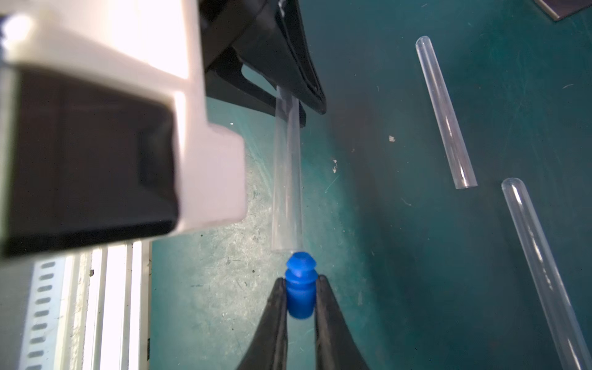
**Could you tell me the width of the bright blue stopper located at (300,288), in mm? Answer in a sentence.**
The breadth of the bright blue stopper located at (300,288) is about 12 mm.

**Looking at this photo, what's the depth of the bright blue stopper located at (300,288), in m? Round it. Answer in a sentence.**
Seen from the camera, the bright blue stopper located at (300,288) lies at a depth of 0.09 m.

